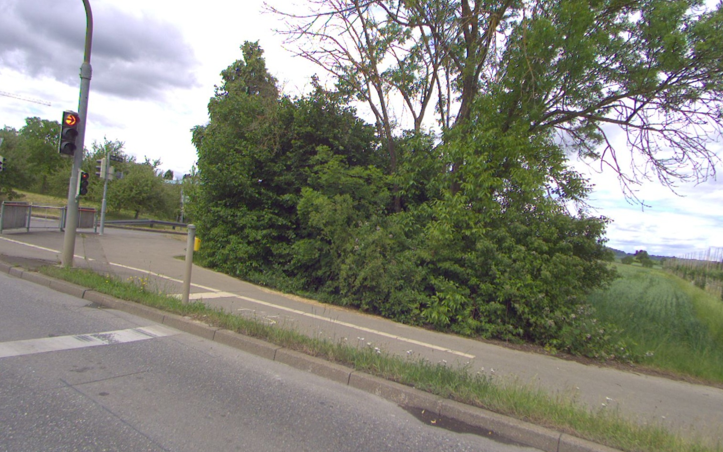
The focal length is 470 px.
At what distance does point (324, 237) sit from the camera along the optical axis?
10.8 m

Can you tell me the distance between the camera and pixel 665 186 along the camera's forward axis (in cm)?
1127

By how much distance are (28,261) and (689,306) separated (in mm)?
25723

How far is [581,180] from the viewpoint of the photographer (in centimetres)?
1195

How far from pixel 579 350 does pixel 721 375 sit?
2.61 m

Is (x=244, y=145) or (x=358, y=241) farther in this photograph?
(x=244, y=145)

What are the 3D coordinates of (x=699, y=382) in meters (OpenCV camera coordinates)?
(6.29, 2.81, 8.76)

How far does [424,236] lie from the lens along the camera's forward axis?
37.8 ft

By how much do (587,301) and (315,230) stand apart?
7.00m

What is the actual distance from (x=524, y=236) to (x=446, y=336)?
2827 mm

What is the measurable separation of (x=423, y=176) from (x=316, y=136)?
326 cm

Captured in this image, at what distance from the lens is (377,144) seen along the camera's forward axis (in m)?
15.0

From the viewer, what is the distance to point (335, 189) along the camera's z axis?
12.1 metres

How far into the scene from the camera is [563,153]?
11913 millimetres

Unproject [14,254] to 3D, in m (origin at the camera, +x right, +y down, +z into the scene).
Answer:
(-8.52, 0.67, 11.35)

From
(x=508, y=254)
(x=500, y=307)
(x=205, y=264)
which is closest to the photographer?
(x=500, y=307)

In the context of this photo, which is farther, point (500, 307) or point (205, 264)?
point (205, 264)

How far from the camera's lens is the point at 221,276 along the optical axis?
12876mm

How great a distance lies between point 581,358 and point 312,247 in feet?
21.1

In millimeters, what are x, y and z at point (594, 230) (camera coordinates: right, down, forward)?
(4850, 104, 9854)

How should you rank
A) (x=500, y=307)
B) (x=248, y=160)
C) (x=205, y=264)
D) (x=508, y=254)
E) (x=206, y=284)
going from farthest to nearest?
1. (x=205, y=264)
2. (x=248, y=160)
3. (x=206, y=284)
4. (x=508, y=254)
5. (x=500, y=307)

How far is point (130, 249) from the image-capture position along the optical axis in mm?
16455
